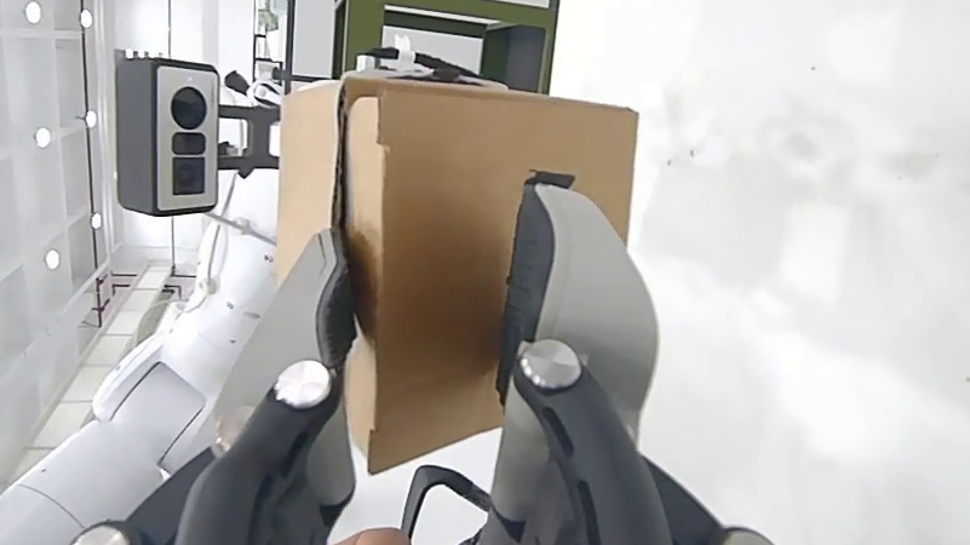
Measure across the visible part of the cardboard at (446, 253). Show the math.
True size ≈ 8.6 cm
Endpoints: (428, 452), (462, 85)
Size in the image = √((462 − 428)² + (452 − 85)²) = 369 px
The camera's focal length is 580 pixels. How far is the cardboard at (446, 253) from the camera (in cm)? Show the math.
Depth = focal length × true size ÷ size in the image = 580 × 8.6 ÷ 369 = 13.5 cm
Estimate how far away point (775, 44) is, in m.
0.301
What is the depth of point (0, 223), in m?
5.154
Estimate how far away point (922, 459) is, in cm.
22.7
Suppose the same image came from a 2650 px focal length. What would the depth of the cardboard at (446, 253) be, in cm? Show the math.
Depth = focal length × true size ÷ size in the image = 2650 × 8.6 ÷ 369 = 61.8 cm
